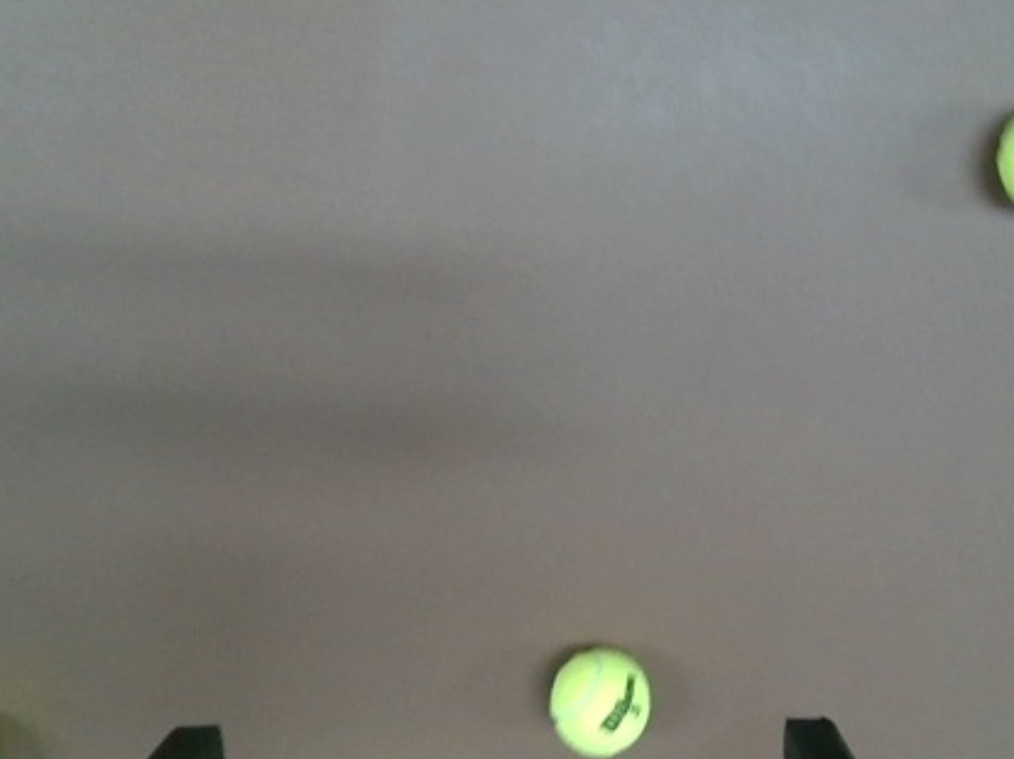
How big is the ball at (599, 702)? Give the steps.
True size ≈ 6.9 cm
Opposite edges: (563, 739), (637, 664)
Size in pixels = √((637 - 563)² + (739 - 664)²) = 105 px
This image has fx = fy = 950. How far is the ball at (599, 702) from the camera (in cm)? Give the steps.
Distance from the camera = focal length × true size / size in pixels = 950 × 6.9 / 105 = 62.4 cm
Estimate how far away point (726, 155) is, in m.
0.59
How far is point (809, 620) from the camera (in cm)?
66.9
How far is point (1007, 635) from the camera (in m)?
0.68
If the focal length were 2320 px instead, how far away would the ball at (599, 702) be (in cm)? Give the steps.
Distance from the camera = focal length × true size / size in pixels = 2320 × 6.9 / 105 = 152.5 cm
